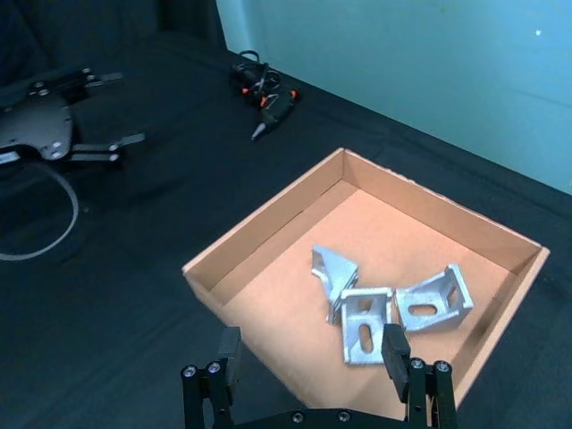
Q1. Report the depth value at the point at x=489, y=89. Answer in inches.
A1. Approximately 23.7 in.

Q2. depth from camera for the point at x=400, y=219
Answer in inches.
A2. Approximately 13.5 in.

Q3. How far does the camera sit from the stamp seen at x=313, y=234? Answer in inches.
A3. I don't see any stamp in this image.

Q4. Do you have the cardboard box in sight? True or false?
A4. True.

